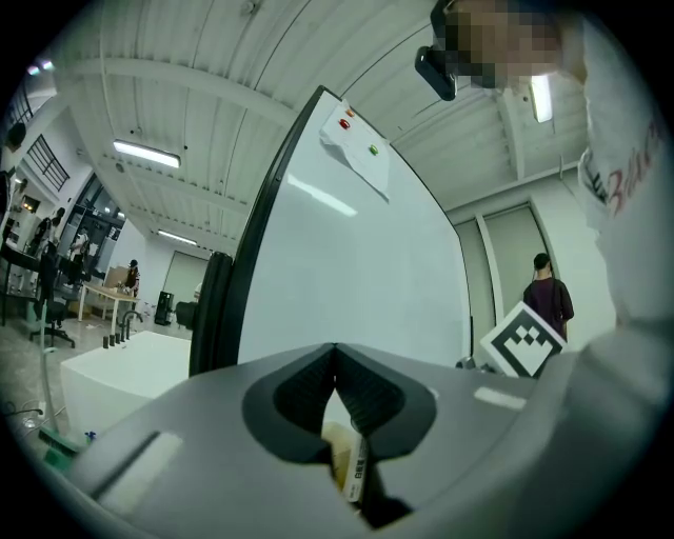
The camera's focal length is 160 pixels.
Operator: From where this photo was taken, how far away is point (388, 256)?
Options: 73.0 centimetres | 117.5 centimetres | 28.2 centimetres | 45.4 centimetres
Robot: 28.2 centimetres
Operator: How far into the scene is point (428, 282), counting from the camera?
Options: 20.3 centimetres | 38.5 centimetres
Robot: 38.5 centimetres
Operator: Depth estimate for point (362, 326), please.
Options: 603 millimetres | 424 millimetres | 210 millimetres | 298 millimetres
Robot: 210 millimetres
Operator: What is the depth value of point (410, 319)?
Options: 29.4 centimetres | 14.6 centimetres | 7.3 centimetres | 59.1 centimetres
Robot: 29.4 centimetres
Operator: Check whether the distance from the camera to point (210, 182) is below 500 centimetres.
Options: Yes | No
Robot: Yes
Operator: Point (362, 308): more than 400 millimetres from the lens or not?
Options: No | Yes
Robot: No
